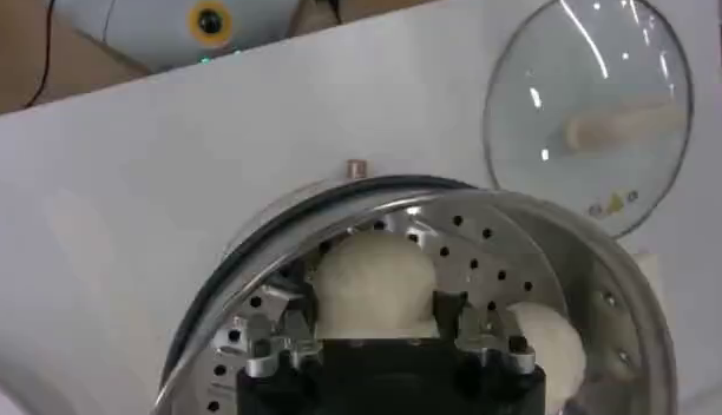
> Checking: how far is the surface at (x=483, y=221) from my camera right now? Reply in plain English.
256 mm, roughly.
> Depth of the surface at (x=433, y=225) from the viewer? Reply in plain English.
Maybe 248 mm.
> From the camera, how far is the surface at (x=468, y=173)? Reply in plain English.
It's roughly 418 mm from the lens.
